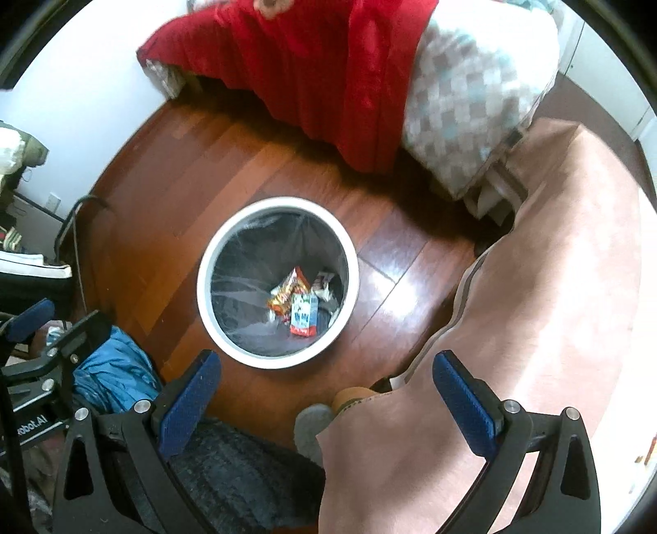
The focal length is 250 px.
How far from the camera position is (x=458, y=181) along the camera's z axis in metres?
0.411

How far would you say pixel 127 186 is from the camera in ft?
2.892

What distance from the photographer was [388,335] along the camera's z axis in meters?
0.569

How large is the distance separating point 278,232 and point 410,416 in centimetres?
34.7

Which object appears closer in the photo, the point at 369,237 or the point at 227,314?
the point at 227,314

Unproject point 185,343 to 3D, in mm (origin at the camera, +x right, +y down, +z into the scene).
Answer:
(-405, 185, 638)

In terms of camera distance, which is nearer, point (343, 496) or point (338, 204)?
point (343, 496)

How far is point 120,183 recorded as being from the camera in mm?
904

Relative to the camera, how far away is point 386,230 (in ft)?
2.065

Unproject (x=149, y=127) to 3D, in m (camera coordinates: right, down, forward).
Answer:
(-0.990, -0.855, 0.976)

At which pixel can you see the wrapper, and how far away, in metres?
(288,294), 0.549 metres

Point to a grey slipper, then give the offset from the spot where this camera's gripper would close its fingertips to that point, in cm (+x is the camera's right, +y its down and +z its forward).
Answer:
(312, 423), offset (-2.9, 27.6, 35.8)

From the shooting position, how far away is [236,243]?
41.1 cm

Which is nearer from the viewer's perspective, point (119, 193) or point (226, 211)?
point (226, 211)

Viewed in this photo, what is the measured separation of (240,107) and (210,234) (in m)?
0.622

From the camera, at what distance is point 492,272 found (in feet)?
0.898

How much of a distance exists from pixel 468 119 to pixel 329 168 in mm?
466

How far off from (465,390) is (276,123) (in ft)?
3.190

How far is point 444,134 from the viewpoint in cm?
35.4

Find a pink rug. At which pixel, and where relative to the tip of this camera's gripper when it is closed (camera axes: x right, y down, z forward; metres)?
(534, 288), offset (0.174, -0.029, 0.030)
